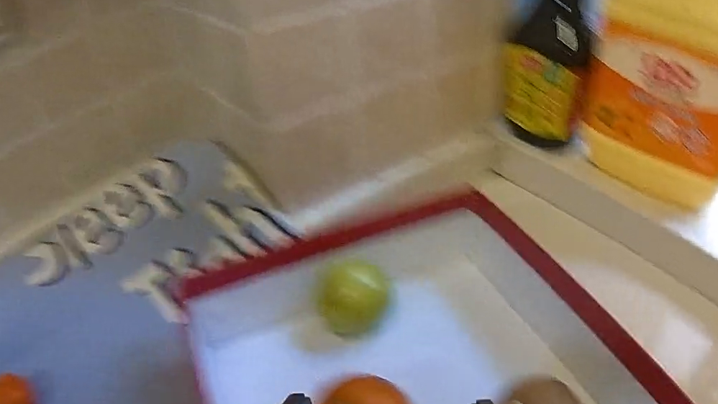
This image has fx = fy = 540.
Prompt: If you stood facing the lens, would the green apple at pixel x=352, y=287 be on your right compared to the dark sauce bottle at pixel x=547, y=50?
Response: yes

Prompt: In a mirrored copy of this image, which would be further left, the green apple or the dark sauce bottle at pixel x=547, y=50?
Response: the dark sauce bottle

